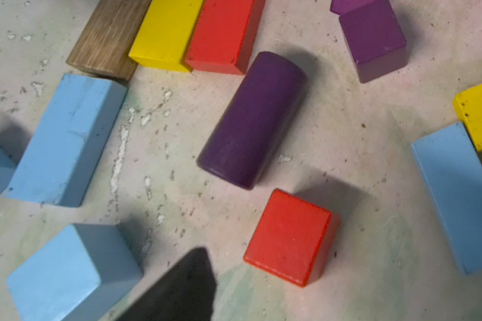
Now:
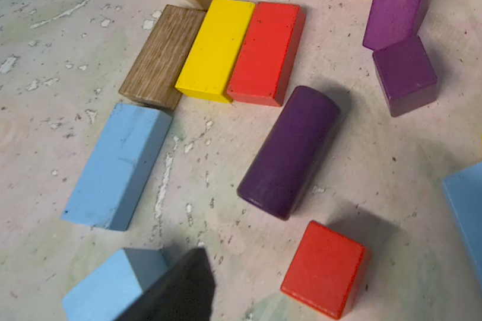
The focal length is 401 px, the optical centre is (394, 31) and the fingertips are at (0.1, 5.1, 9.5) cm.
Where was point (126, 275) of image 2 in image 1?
[76, 252]
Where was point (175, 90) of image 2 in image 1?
[129, 59]
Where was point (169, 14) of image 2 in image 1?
out of view
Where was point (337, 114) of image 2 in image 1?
[303, 80]
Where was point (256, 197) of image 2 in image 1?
[217, 167]
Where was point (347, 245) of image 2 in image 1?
[313, 212]
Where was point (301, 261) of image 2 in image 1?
[265, 230]
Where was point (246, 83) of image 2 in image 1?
[206, 50]
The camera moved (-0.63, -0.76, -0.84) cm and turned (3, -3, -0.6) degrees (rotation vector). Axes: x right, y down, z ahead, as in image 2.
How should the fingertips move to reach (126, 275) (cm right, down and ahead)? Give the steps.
In image 1: (76, 252)
Lens distortion: small
With the camera's turn undone = (76, 252) rotated by (-3, 3, 0.6) degrees = (98, 267)
Shift in x = 98 - 126 = -28 px
Pixels from centre = 98 - 394 = -296 px
Depth = (focal length * move right - pixels from centre * move ahead) / shift = (401 * (-0.63) - (-296) * (-0.84)) / (-28) = (-252.63 - 248.64) / (-28) = -501.27 / (-28) = 17.9 cm
Right of the camera: about -12.1 cm
Down from the camera: about 10.2 cm
From the fingertips = (right, down, depth) - fingertips = (-12.1, 10.2, 17.9) - (0.1, 5.1, 9.5) = (-12.2, 5.1, 8.4) cm
Between the fingers? no
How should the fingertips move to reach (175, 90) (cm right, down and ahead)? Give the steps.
In image 1: (129, 59)
Lens distortion: small
With the camera's turn undone = (129, 59) rotated by (-3, 3, 0.6) degrees = (157, 76)
Shift in x = 157 - 175 = -18 px
Pixels from centre = 157 - 394 = -237 px
Depth = (focal length * move right - pixels from centre * move ahead) / shift = (401 * (-0.63) - (-237) * (-0.84)) / (-18) = (-252.63 - 199.08) / (-18) = -451.71 / (-18) = 25.1 cm
Right of the camera: about -13.8 cm
Down from the camera: about 3.4 cm
From the fingertips = (right, down, depth) - fingertips = (-13.8, 3.4, 25.1) - (0.1, 5.1, 9.5) = (-13.9, -1.7, 15.6) cm
Between the fingers? no
